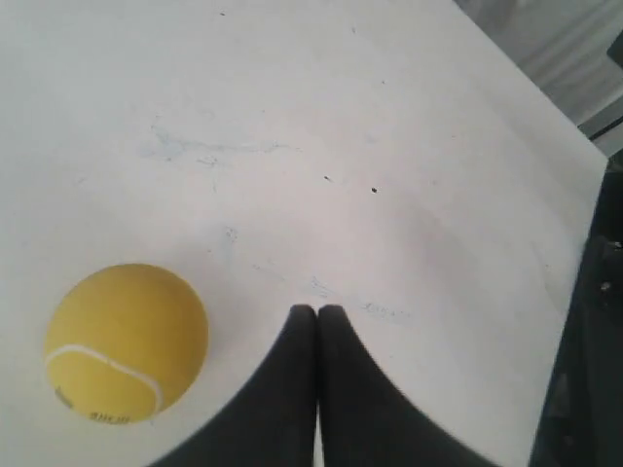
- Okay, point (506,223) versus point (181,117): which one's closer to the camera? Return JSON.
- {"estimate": "point (181,117)"}
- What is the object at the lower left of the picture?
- It is a ball that looks like a toy tennis ball.
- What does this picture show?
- A yellow ball with a white curved line sits on a scuffed white surface, with a dark pointed gripper at the bottom of the view.
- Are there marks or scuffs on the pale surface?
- Yes, it has several faint scuffs and small dark specks.
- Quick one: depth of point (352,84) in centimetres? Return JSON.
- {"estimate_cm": 42.9}
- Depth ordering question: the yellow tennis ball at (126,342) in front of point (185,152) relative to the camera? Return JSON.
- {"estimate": true}
